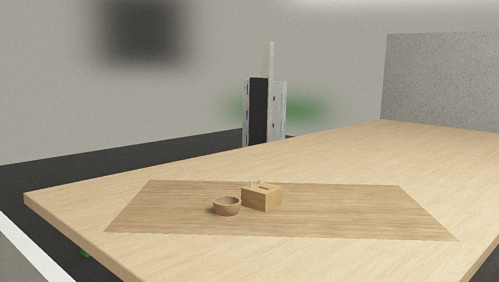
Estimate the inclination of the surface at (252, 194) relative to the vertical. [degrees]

0

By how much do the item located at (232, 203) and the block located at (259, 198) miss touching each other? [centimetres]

2

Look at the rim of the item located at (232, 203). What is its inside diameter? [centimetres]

5

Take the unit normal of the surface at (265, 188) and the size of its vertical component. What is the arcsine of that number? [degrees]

89

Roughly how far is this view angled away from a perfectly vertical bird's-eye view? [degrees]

78

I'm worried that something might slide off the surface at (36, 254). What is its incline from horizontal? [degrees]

0

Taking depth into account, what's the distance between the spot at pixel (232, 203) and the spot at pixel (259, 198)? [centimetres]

6

